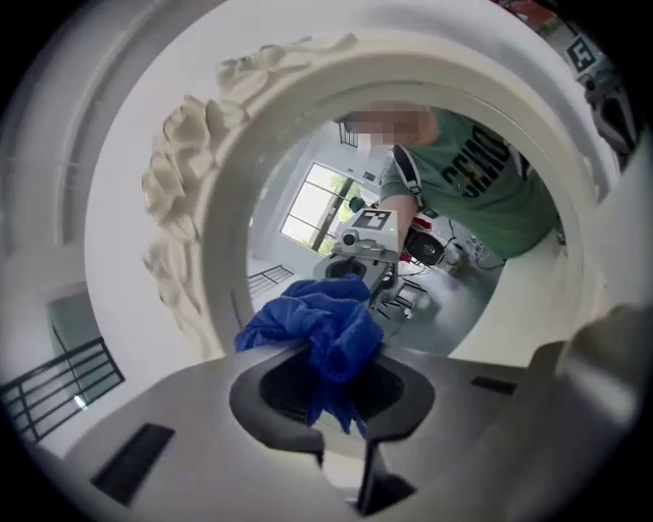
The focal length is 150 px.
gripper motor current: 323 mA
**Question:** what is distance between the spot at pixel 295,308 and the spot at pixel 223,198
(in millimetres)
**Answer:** 85 mm

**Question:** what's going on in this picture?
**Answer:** a gripper's wrist camera faces a round mirror with a pale, flower-decorated frame, which reflects a person in a green shirt holding the device, with a blue cloth at the gripper's jaws.

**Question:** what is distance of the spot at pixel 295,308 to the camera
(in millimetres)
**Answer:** 100 mm

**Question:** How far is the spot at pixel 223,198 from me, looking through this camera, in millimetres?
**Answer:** 83 mm

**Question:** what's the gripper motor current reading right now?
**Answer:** 323 mA

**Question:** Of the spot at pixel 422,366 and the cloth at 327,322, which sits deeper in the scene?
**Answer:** the cloth at 327,322

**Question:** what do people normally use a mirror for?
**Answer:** it's used for looking at your own reflection.

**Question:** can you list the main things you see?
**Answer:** mirror, cloth, gripper, person, window, railing

